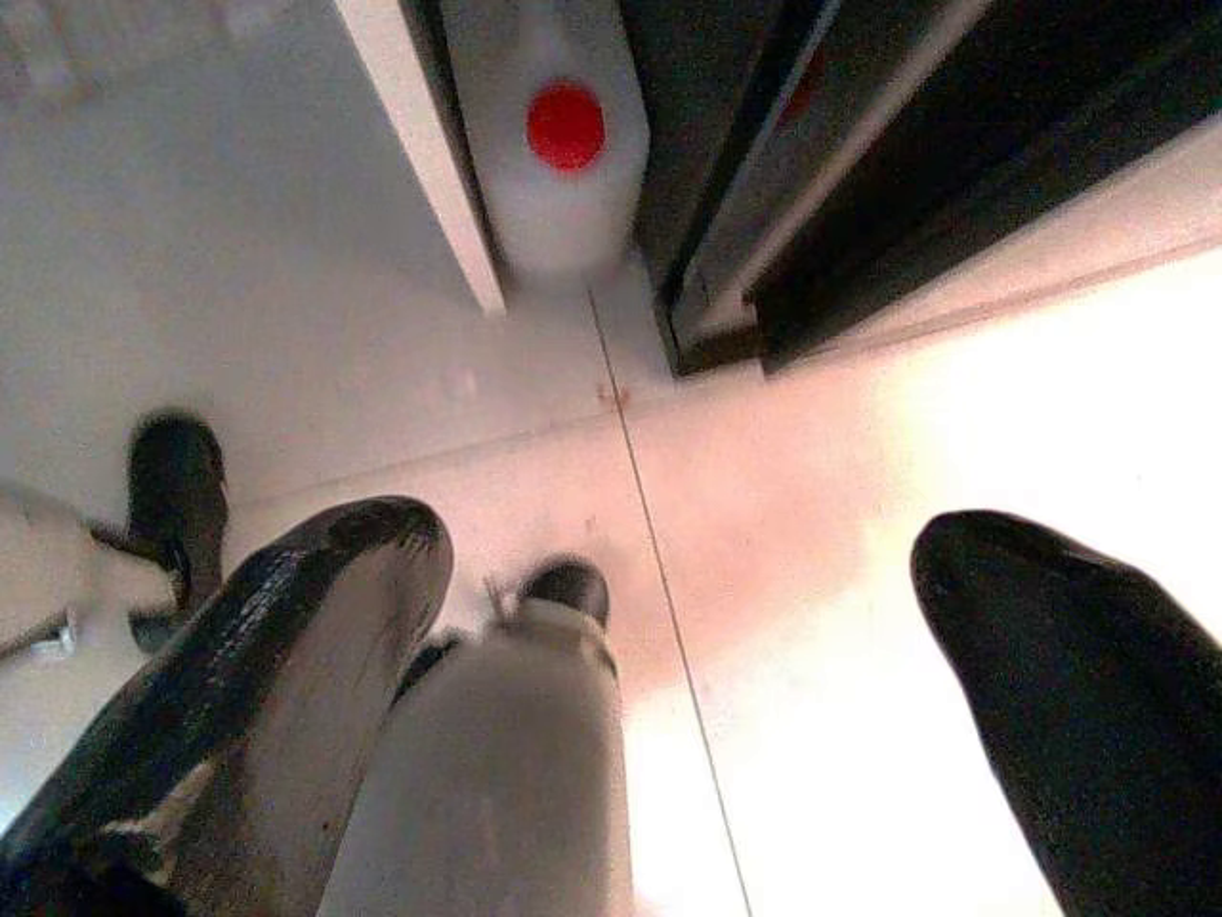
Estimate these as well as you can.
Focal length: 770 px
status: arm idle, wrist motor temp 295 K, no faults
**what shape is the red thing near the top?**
Round, like a disc

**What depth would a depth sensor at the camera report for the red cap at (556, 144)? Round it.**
0.41 metres.

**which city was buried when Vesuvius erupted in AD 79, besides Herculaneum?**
Pompeii

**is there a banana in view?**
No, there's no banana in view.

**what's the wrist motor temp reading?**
295 K

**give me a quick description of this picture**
Two dark gripper fingers reach over a pale surface with a thin dark line across it, with a round red spot on a whitish object and dark panels near the top, and grey-white parts with black ends at lower left.

